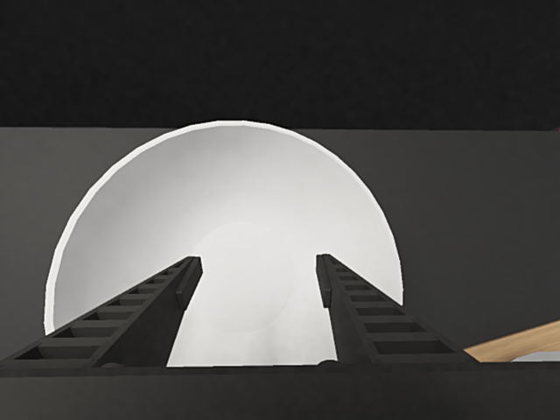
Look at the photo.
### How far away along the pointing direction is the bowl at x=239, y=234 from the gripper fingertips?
Approximately 7.3 centimeters.

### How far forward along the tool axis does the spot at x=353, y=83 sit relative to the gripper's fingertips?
Approximately 41.3 centimeters.

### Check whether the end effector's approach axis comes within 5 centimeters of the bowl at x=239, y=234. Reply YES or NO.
YES.

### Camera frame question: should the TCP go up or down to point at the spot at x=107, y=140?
Up.

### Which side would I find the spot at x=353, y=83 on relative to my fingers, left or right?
Right.

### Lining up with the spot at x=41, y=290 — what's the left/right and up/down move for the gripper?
Left: 13.5 centimeters and down: 4.3 centimeters.

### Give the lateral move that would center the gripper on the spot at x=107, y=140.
Left: 11.7 centimeters.

